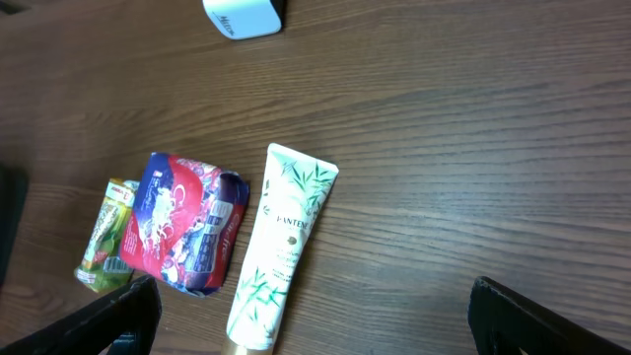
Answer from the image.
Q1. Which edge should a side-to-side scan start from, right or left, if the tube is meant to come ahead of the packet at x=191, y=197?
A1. right

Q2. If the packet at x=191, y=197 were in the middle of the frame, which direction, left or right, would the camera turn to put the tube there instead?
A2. right

